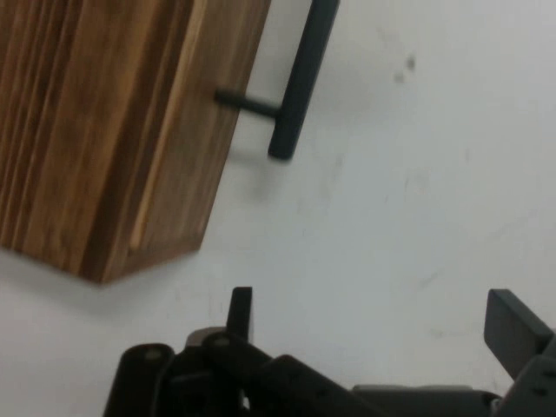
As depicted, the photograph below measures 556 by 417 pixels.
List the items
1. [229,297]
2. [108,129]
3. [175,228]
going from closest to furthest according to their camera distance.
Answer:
[108,129] < [175,228] < [229,297]

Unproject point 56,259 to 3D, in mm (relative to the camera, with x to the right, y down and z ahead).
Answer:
(-112, 26, 268)

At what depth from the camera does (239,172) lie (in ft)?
1.285

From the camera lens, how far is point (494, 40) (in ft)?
1.173

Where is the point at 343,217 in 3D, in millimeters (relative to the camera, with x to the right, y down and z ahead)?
(47, 7, 380)

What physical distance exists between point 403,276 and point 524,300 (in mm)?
81

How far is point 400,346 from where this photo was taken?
0.377 metres

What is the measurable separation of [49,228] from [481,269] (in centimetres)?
27.6

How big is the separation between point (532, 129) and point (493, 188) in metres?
0.047

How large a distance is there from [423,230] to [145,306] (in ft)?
0.712

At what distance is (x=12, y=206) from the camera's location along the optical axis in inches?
10.61

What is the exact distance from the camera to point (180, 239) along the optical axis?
13.71 inches

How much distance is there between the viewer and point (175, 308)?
0.405 metres

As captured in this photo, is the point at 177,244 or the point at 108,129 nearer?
the point at 108,129

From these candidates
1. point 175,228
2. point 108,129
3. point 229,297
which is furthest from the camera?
point 229,297

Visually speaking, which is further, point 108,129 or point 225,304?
point 225,304

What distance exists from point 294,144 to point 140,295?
0.182m

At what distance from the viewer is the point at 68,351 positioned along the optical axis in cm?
42.0

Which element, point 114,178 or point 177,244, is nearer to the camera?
point 114,178

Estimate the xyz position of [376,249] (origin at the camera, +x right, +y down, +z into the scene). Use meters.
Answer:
(0.070, 0.030, 0.377)

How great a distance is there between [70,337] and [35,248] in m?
0.176

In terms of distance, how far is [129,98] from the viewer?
0.841 ft

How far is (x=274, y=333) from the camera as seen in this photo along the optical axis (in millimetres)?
393
